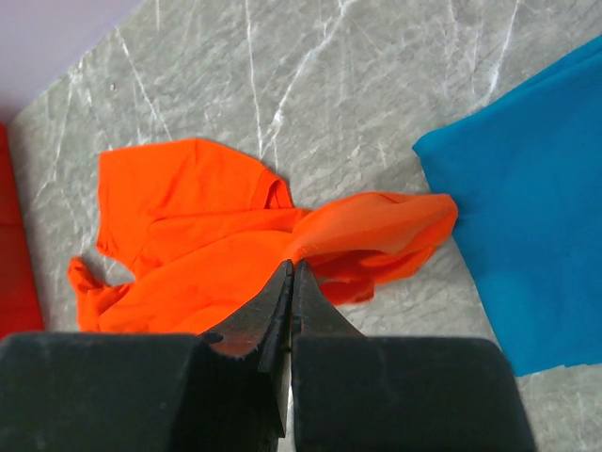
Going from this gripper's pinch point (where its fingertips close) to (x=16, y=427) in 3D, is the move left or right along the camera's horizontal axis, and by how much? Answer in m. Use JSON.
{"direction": "left", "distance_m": 0.018}

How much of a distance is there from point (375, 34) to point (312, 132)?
0.117 m

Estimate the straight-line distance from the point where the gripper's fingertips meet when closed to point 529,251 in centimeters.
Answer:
22.6

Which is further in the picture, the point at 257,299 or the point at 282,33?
the point at 282,33

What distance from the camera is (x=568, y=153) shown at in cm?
28.0

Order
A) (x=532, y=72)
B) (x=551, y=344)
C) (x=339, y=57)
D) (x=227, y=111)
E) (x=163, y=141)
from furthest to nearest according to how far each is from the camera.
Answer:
1. (x=163, y=141)
2. (x=227, y=111)
3. (x=339, y=57)
4. (x=532, y=72)
5. (x=551, y=344)

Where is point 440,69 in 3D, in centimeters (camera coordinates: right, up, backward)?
(12.5, 14.7, -34.8)

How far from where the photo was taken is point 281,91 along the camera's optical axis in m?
0.423

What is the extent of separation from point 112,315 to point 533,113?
50.2 cm

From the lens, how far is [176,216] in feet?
1.581

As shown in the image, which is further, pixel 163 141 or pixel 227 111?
pixel 163 141

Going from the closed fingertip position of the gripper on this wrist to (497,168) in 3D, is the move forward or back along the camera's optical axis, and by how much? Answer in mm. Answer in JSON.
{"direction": "forward", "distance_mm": 150}

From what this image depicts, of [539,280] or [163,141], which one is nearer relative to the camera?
[539,280]

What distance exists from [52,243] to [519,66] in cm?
68.9

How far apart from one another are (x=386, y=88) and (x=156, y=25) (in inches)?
13.88

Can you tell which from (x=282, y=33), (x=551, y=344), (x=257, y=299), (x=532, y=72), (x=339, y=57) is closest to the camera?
(x=257, y=299)

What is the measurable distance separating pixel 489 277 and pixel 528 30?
216 millimetres

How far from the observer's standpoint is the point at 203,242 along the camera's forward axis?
459mm

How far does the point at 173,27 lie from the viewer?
1.637 ft

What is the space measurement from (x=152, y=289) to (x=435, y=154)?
0.363m

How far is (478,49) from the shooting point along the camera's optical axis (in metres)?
0.335

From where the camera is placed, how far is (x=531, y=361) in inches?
11.39

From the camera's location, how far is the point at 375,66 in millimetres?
376

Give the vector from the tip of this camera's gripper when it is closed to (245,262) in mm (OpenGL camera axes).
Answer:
(-65, -25, -270)

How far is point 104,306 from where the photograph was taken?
48.9cm

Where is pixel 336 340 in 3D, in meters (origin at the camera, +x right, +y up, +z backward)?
(0.003, -0.011, -0.034)

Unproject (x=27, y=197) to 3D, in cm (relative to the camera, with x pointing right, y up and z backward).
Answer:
(-48.8, 4.7, -63.6)
